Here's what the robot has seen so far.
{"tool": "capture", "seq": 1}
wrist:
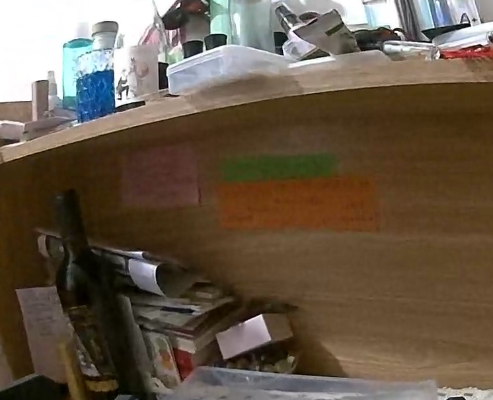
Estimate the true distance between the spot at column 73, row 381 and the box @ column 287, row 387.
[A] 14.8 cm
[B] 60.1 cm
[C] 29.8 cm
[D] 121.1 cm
[C] 29.8 cm
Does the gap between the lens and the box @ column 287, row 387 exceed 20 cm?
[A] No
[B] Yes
[B] Yes
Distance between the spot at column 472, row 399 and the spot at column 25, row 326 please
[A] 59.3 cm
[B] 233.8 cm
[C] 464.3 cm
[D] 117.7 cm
[A] 59.3 cm
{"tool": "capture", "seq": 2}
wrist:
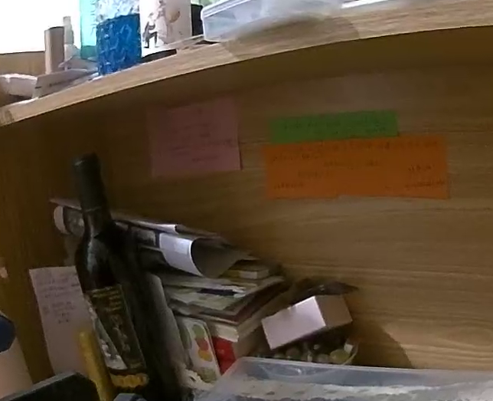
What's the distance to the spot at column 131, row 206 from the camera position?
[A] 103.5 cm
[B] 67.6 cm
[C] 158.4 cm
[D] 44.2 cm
[B] 67.6 cm
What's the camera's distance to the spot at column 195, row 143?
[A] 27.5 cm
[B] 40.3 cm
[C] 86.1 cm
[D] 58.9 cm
[D] 58.9 cm
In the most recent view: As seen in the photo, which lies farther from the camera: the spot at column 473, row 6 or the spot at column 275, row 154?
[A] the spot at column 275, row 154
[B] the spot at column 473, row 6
[A] the spot at column 275, row 154
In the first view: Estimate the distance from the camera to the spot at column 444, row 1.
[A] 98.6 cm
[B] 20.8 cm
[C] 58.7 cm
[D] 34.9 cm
[D] 34.9 cm
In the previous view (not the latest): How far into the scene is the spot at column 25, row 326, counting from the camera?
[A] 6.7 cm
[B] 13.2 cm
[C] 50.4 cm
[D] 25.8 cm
[C] 50.4 cm
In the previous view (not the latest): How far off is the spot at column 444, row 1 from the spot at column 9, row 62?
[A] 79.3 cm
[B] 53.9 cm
[A] 79.3 cm
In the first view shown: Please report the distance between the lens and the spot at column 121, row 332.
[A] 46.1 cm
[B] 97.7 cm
[A] 46.1 cm
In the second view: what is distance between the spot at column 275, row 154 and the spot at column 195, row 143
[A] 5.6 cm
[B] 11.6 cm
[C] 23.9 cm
[B] 11.6 cm
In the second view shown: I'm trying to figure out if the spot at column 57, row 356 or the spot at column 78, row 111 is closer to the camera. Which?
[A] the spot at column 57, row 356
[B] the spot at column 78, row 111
[B] the spot at column 78, row 111
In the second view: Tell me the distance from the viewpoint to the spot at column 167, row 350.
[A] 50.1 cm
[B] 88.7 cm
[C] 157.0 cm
[A] 50.1 cm
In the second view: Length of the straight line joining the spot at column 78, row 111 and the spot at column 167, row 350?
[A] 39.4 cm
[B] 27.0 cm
[B] 27.0 cm
